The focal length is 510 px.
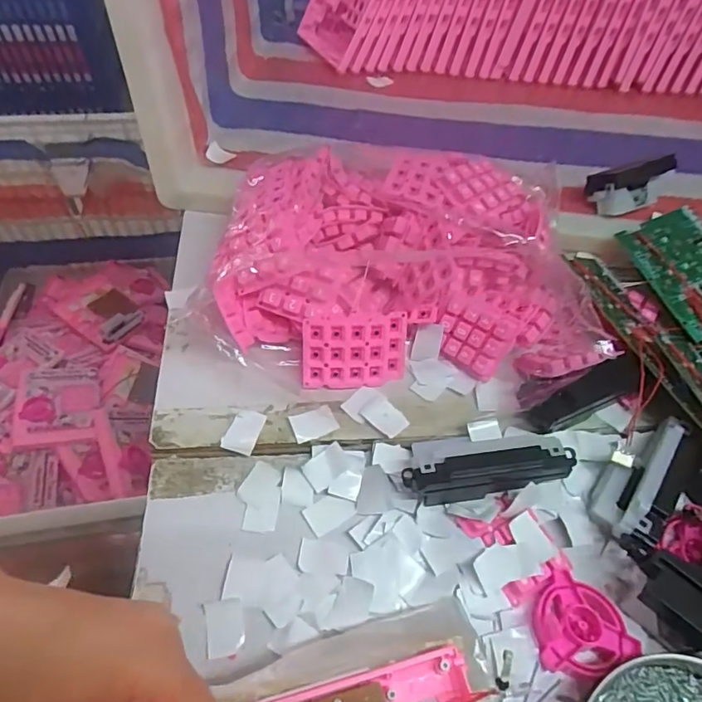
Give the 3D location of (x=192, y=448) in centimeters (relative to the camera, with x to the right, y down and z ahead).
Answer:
(-10.2, 6.3, 33.0)

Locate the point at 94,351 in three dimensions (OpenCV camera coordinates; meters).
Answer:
(-0.527, 0.001, 1.046)

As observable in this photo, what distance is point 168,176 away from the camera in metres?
0.44

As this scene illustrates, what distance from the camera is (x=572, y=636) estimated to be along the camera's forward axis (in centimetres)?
28.3

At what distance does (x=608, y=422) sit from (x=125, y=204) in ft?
3.62

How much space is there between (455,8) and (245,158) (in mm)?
323

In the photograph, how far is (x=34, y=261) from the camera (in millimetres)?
1251

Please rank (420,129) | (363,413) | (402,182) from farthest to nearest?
(420,129), (402,182), (363,413)

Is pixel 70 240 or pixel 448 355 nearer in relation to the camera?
pixel 448 355

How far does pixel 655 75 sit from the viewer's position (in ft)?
2.03

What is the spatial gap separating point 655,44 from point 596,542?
1.898 feet

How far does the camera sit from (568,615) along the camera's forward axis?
0.29 metres

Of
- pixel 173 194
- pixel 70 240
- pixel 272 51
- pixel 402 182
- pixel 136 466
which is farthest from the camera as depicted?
pixel 70 240

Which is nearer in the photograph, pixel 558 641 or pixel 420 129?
pixel 558 641

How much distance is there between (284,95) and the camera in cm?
58.7

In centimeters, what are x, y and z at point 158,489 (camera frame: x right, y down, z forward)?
(-12.3, 8.8, 32.6)

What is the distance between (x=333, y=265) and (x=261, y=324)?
0.07 meters

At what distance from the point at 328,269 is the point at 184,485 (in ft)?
0.56

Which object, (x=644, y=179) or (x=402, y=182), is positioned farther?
(x=644, y=179)

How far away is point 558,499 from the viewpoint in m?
0.34

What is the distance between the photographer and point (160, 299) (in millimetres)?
1171

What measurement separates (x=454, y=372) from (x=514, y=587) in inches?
5.78

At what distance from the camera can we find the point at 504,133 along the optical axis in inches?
22.88
